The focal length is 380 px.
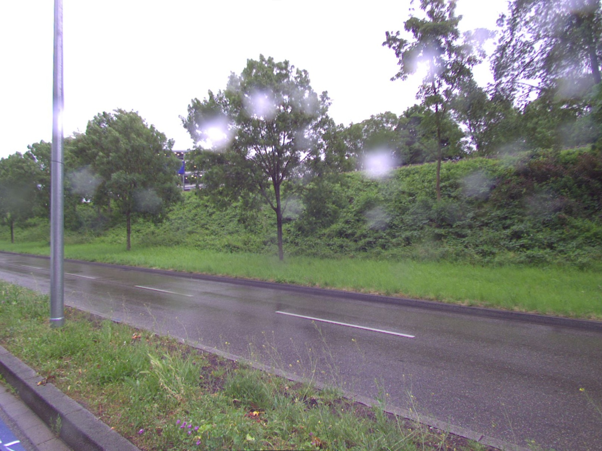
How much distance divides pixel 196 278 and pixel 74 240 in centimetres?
3066

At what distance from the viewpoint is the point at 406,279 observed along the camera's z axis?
35.6 feet

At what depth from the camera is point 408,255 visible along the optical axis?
54.7 feet

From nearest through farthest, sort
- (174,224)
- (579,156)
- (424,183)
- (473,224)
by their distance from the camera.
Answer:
(473,224), (579,156), (424,183), (174,224)

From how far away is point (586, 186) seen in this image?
1734 centimetres

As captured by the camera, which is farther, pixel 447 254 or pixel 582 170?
pixel 582 170

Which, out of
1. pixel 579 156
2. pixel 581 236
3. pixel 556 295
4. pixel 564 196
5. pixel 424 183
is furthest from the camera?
pixel 424 183

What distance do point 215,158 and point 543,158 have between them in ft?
55.6

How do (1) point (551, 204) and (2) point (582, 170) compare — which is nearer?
(1) point (551, 204)

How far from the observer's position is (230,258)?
20172 millimetres

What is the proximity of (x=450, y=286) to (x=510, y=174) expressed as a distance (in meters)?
13.0

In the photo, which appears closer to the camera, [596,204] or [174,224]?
[596,204]

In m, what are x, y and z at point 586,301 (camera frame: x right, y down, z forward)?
(5.99, 1.56, 8.27)

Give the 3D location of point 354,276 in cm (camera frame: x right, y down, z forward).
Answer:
(189, 175, 1351)

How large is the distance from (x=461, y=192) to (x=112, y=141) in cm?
2142

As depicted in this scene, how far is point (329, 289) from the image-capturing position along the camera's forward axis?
1101 cm

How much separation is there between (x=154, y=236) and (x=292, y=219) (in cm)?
1404

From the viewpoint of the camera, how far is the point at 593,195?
1700 centimetres

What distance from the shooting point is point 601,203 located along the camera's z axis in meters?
16.3

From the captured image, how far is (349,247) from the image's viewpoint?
64.5ft

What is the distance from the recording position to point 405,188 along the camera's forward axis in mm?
23118

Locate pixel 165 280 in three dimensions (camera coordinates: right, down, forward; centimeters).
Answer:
(-599, 237, 1622)

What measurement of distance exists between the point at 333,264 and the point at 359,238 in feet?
18.0
